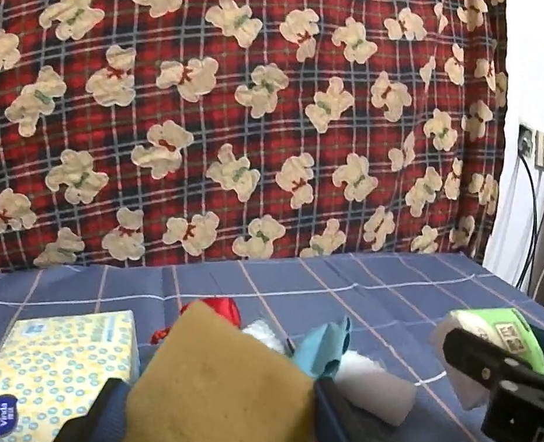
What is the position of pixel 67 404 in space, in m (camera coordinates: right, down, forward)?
(-0.095, 0.083, 0.130)

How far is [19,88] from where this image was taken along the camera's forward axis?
317 mm

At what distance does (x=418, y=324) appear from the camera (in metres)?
0.351

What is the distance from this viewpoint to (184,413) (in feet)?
0.311

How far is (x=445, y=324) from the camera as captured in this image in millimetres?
162

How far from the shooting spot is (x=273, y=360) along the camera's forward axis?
108 millimetres

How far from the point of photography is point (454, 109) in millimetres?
556

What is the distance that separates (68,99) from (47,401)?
341 mm

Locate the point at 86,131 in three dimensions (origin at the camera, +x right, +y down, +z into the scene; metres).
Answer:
(-0.208, -0.113, 0.369)

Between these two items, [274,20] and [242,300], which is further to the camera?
[274,20]

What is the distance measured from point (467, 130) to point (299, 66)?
345mm

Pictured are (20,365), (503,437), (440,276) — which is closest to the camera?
(503,437)

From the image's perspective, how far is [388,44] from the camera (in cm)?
48.5

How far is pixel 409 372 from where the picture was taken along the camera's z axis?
26.9cm

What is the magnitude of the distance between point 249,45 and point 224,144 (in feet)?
0.446

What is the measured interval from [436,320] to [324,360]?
0.222 meters

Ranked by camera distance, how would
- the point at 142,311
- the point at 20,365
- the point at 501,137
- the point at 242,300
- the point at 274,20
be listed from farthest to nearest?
the point at 501,137, the point at 274,20, the point at 242,300, the point at 142,311, the point at 20,365

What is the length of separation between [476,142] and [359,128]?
0.252 metres

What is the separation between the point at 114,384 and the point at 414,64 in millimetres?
574

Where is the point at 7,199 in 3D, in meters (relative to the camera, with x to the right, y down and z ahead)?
(-0.314, -0.043, 0.347)

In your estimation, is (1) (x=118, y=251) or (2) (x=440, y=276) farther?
(2) (x=440, y=276)

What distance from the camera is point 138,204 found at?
1.384 ft
